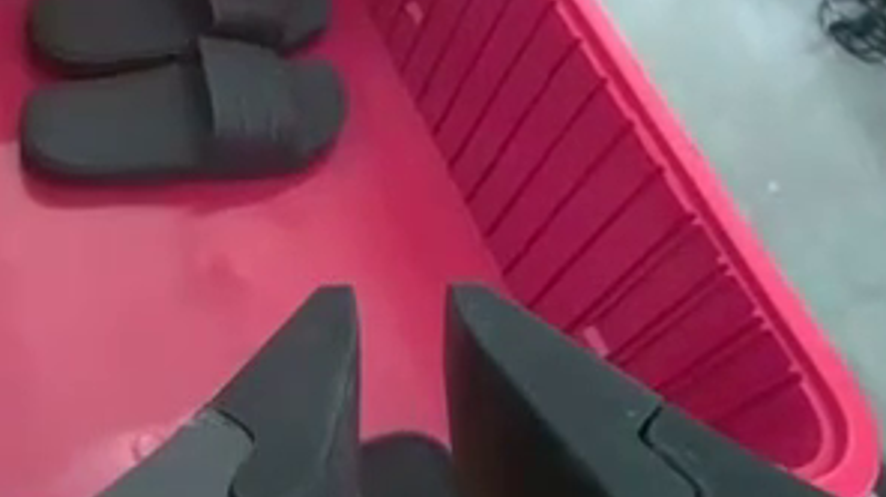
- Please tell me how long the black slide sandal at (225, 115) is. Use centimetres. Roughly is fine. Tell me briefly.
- It's about 23 cm long.
